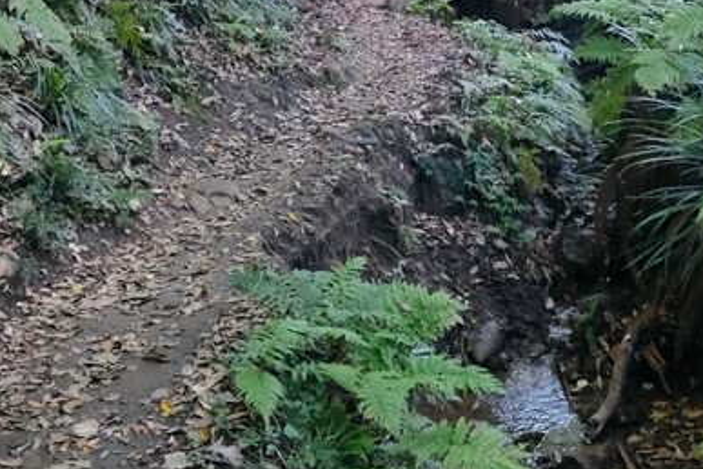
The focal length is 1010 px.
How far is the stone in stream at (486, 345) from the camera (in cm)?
603.9
